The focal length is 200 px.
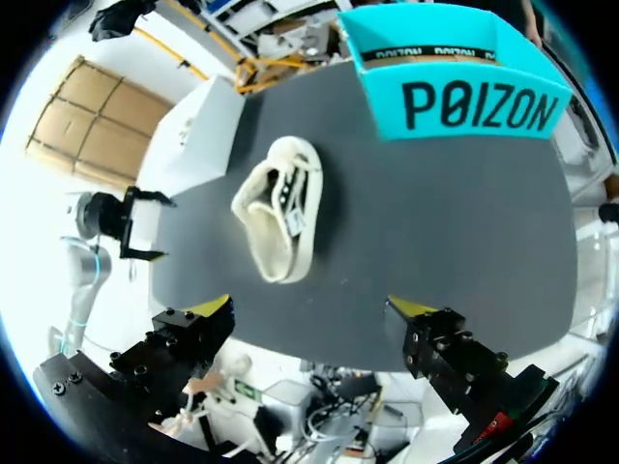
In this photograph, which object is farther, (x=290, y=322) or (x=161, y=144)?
(x=161, y=144)

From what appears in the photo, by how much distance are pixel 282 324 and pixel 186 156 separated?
403 mm

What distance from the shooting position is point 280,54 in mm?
1650

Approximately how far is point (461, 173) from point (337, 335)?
32.5 centimetres

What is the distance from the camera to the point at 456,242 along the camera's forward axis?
0.241m

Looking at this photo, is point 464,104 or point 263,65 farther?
point 263,65

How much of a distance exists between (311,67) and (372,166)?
167.8cm

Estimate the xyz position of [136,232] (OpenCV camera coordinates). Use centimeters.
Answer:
(-126.0, 2.5, 109.0)

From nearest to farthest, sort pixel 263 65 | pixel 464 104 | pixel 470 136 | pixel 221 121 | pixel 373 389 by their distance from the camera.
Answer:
1. pixel 464 104
2. pixel 470 136
3. pixel 221 121
4. pixel 373 389
5. pixel 263 65

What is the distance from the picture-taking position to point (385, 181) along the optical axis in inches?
12.00

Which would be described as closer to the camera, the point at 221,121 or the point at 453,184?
the point at 453,184

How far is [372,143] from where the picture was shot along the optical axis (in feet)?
1.069

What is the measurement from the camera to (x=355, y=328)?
0.281 m

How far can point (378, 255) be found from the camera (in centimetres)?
28.9

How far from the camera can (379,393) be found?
0.718 metres

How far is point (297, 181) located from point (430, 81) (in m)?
0.246

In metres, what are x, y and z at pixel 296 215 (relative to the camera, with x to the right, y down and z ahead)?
(-0.021, -0.021, 0.304)

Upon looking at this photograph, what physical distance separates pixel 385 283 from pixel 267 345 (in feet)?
0.801

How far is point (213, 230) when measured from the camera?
18.02 inches

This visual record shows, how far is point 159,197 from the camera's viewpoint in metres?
0.289

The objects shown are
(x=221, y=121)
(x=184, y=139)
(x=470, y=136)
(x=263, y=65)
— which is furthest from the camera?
(x=263, y=65)

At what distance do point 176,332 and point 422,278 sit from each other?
28.8 centimetres

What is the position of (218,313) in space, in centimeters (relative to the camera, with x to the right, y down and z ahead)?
(-4.7, 4.3, 9.0)
